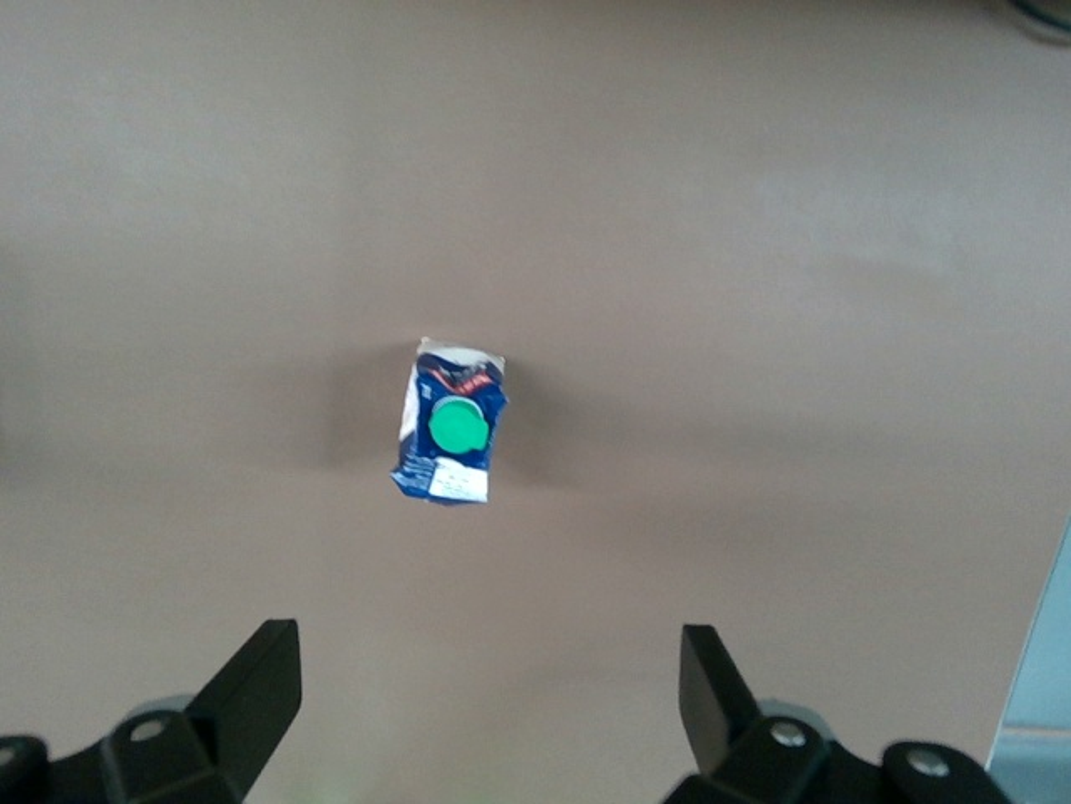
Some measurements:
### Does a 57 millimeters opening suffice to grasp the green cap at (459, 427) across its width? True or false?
True.

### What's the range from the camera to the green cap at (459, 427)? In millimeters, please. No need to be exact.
Around 393 millimeters.

